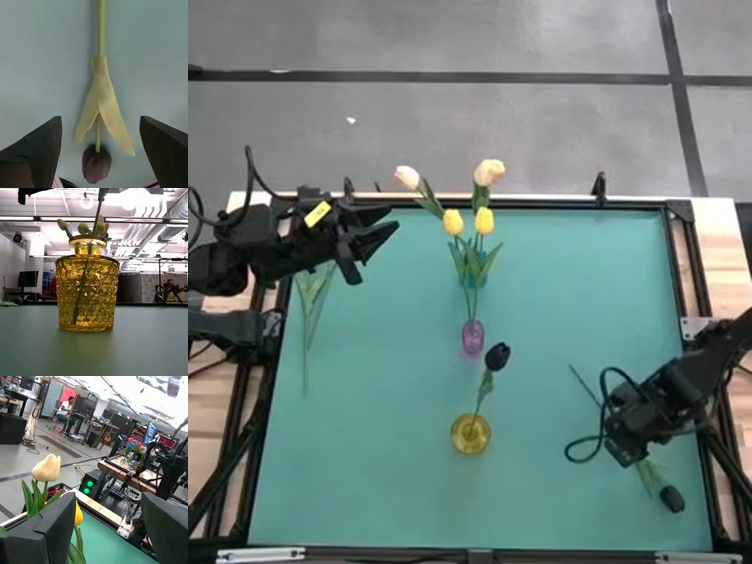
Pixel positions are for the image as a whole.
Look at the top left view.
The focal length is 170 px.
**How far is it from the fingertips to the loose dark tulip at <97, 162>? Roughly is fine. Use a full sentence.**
From the fingertips, the distance to the loose dark tulip at <97, 162> comes to 12 centimetres.

